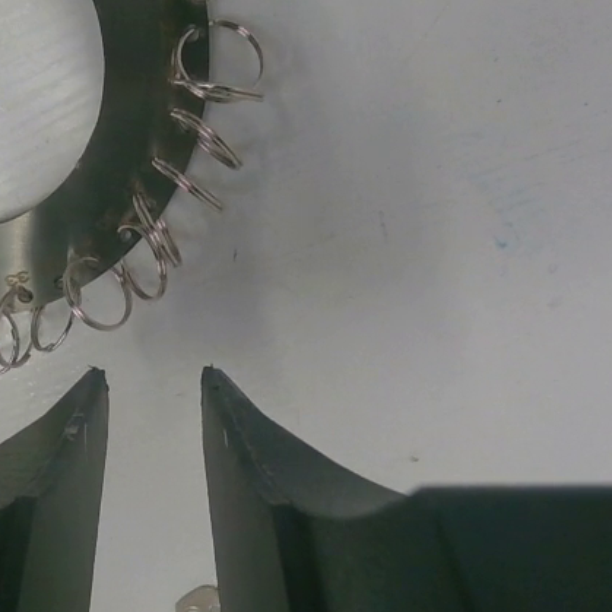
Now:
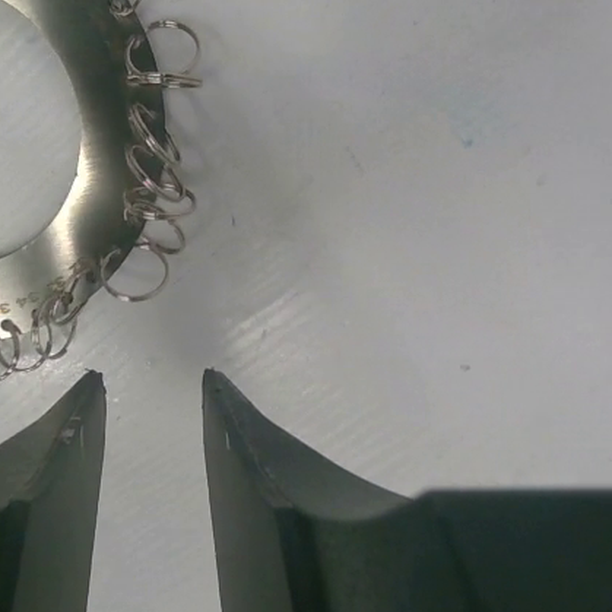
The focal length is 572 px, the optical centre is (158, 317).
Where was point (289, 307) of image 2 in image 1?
[264, 364]
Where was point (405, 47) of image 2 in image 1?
[479, 133]
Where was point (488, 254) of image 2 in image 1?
[474, 366]
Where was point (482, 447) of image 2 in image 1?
hidden
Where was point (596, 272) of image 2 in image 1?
[563, 409]
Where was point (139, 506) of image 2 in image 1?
hidden
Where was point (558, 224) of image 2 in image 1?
[549, 355]
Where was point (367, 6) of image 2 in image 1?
[459, 74]
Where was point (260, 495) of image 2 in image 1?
on the gripper
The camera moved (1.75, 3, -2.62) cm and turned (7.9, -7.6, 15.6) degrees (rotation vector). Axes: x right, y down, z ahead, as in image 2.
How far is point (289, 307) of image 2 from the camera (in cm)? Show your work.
Same point in image 1: (264, 364)
Lens distortion: small
Corrected for the turn = (264, 364) rotated by (-7.9, 7.6, -15.6) degrees = (367, 404)
Shift in y = 404 - 307 = 97 px
Pixels from centre = 404 - 317 = 87 px
Depth = (focal length × move down - pixels from centre × move ahead) / shift = (572 × 3 - 87 × (-2.62)) / 97 = (1716 - (-227.94)) / 97 = 1943.94 / 97 = 20.0 cm
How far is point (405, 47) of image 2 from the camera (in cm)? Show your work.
Same point in image 1: (479, 133)
Lens distortion: small
Corrected for the turn = (479, 133) rotated by (-7.9, 7.6, -15.6) degrees = (513, 114)
Shift in x = 513 - 405 = 108 px
Pixels from centre = 513 - 158 = 355 px
Depth = (focal length × move right - pixels from centre × move ahead) / shift = (572 × 1.75 - 355 × (-2.62)) / 108 = (1001 - (-930.1)) / 108 = 1931.1 / 108 = 17.9 cm
